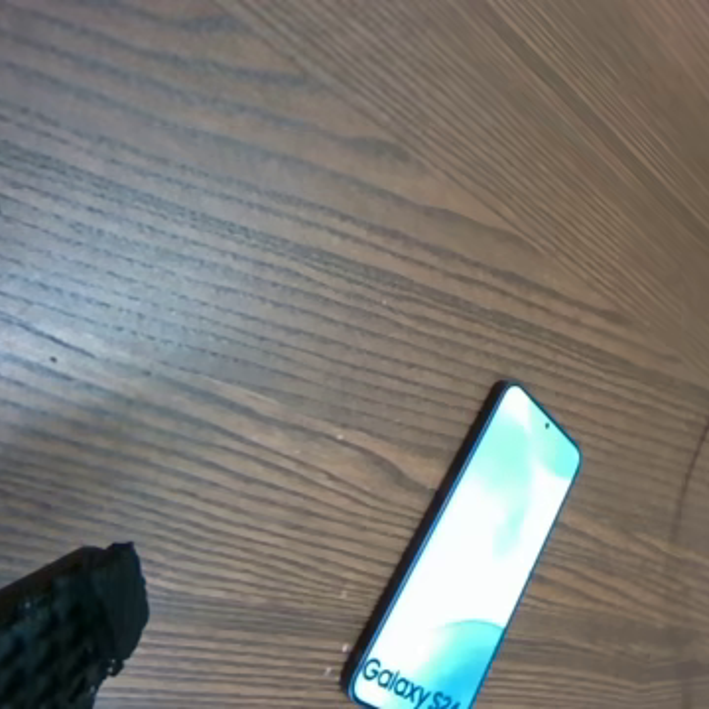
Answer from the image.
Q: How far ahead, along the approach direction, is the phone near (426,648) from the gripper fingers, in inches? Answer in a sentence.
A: Only counting the approach direction, the phone near (426,648) is forward of the fingertip plane by 4.9 in.
